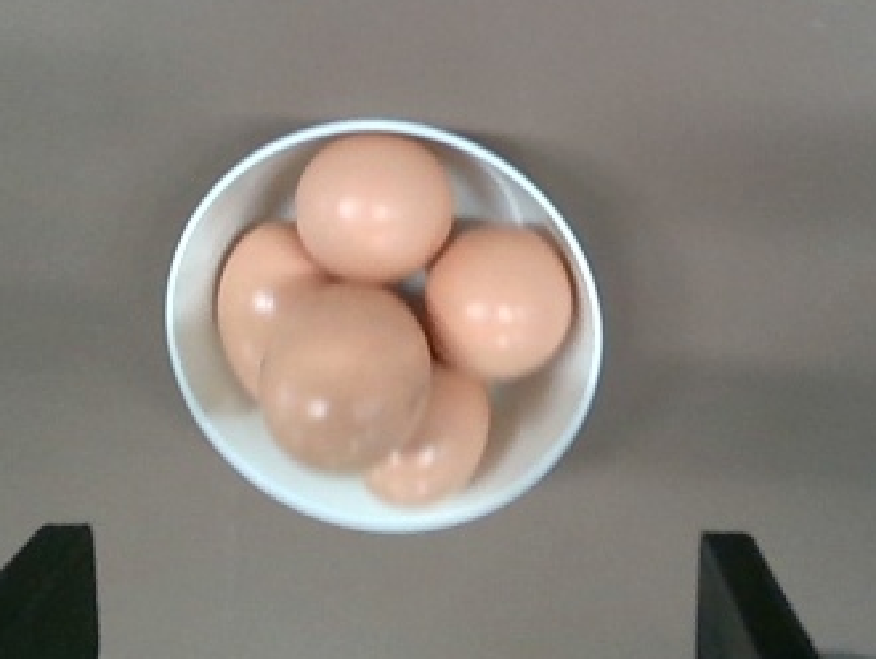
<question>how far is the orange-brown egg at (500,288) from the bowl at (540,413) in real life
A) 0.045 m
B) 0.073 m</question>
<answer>A</answer>
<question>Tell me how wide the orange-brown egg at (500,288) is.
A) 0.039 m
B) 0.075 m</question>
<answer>A</answer>
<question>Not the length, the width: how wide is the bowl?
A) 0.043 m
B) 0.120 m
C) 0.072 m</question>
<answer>B</answer>
